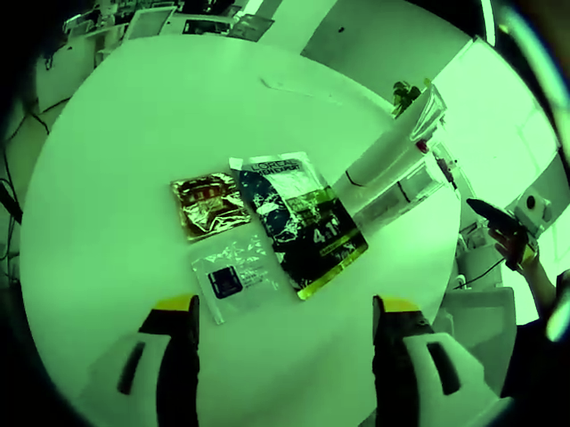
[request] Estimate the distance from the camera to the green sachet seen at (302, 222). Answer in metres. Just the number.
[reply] 0.193
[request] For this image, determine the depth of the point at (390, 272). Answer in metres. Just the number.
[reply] 0.225
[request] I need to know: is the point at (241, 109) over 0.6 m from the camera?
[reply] No.
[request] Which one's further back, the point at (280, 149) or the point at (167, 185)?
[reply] point at (280, 149)
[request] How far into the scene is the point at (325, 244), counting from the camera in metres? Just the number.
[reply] 0.191
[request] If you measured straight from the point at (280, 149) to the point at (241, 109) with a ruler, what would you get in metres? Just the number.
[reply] 0.100
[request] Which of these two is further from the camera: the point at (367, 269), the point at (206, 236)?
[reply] point at (367, 269)
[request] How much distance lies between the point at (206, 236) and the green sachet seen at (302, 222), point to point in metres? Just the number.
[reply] 0.097
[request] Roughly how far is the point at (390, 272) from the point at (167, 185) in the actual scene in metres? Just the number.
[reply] 0.289
